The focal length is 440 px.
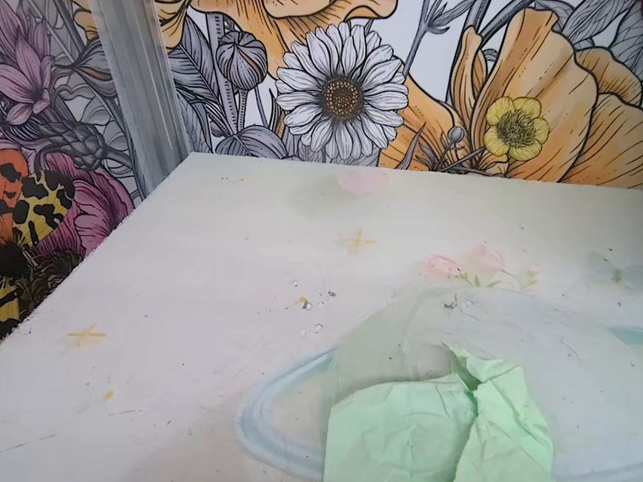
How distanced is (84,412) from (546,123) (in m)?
0.417

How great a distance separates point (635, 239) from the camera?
33.3 centimetres

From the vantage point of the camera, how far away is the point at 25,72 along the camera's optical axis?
35.1cm

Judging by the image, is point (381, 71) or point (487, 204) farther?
point (381, 71)

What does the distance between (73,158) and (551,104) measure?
42.1 centimetres

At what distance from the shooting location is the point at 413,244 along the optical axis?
345mm

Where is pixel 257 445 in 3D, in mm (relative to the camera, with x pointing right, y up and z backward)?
(-32, -98, -219)

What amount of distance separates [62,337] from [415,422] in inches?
8.82

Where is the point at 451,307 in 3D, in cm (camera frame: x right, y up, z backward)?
(8.8, -4.2, -28.7)

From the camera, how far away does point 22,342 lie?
28.6cm

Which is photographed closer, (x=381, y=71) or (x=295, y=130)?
(x=381, y=71)

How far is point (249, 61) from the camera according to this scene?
0.447 metres

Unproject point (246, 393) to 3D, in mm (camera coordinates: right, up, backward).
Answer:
(-41, -81, -244)

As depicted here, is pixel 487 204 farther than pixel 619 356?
Yes

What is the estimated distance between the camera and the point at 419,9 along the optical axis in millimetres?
385

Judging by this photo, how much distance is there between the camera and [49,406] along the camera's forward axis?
0.246 metres

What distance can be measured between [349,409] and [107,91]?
1.199ft

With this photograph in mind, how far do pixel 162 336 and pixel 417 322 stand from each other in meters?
0.162

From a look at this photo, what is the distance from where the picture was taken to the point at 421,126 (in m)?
0.435

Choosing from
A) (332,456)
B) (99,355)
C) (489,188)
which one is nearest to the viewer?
(332,456)

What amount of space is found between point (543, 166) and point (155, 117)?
390 mm

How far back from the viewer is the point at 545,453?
19.6 centimetres

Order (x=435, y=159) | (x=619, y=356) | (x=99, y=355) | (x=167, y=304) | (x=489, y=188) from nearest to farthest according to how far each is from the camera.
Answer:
(x=619, y=356) < (x=99, y=355) < (x=167, y=304) < (x=489, y=188) < (x=435, y=159)
